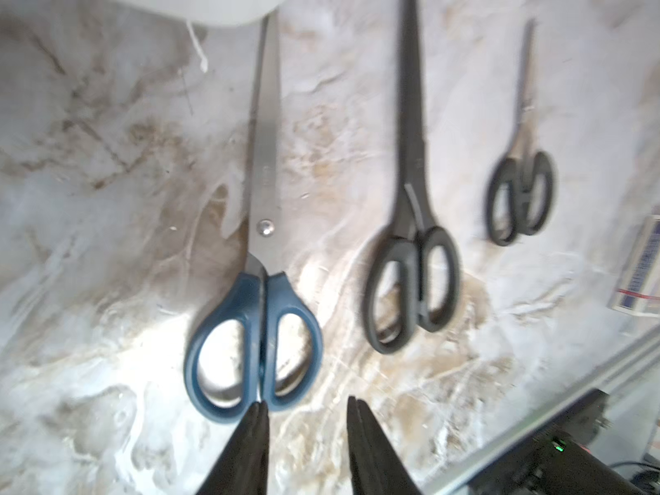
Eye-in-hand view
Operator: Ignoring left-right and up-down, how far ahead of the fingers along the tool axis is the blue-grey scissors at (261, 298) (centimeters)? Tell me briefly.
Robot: 4.0 cm from the fingertips.
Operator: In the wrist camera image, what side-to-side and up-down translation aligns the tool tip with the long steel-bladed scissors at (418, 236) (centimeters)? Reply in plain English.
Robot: 5.7 cm right and 2.9 cm up in the gripper's own frame.
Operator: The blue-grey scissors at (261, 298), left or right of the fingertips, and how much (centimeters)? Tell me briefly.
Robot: Roughly 2.2 cm left for the blue-grey scissors at (261, 298).
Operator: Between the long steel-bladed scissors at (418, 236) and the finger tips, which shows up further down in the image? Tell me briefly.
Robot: The finger tips are further down in the image.
